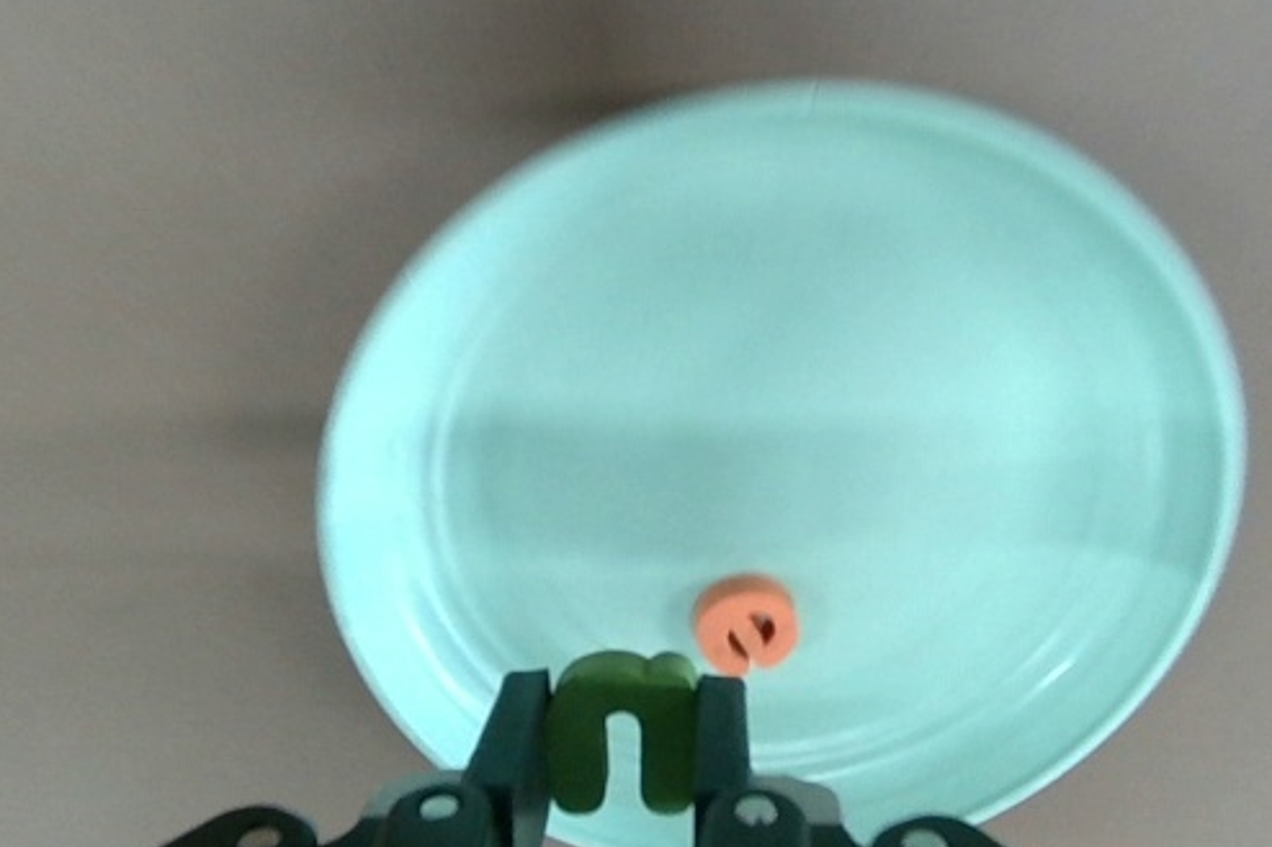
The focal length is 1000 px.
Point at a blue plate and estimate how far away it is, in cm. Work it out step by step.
Pixel: (845, 341)
Opposite edges: (347, 370), (1233, 523)
Apparent span = √((1233 - 347)² + (523 - 370)²) = 899 px
Real span ≈ 19.2 cm
Depth = focal length × real span / apparent span = 1000 × 19.2 / 899 = 21.4 cm
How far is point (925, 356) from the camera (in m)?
0.222
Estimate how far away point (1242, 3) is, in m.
0.198
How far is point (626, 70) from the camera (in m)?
0.198
